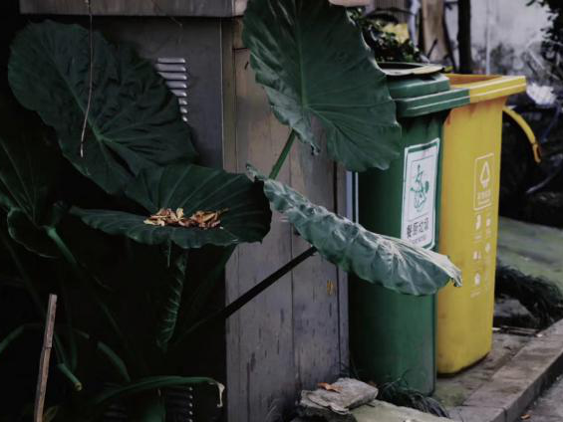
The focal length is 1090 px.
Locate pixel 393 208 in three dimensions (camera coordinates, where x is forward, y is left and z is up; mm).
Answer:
(4351, -444, 10)

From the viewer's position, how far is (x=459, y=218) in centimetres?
480

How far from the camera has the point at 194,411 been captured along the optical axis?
377cm

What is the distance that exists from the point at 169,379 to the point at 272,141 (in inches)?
38.2

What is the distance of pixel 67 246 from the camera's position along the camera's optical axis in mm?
3439

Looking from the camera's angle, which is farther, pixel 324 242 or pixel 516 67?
pixel 516 67

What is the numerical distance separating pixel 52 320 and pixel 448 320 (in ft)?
8.05

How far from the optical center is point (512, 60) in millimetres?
11593

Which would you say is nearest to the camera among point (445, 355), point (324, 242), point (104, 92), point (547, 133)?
point (324, 242)

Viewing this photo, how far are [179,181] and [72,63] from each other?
55 centimetres

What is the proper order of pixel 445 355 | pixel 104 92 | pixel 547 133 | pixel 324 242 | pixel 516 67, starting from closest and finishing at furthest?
pixel 324 242
pixel 104 92
pixel 445 355
pixel 547 133
pixel 516 67

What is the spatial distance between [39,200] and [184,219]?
50cm

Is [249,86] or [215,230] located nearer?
[215,230]

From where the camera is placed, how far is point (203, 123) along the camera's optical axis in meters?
3.55

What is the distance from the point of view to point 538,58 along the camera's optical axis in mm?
9837

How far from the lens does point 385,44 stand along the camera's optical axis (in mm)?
6510

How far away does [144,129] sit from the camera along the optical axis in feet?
11.7

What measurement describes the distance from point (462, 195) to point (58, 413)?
2.14 meters

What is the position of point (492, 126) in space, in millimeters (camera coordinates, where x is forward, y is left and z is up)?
(4936, -954, 380)

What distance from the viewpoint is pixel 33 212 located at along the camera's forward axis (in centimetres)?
330

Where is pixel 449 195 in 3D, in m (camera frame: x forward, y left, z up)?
(4.74, -0.73, 0.07)

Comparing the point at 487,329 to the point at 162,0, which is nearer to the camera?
the point at 162,0

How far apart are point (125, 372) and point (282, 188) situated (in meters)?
0.80
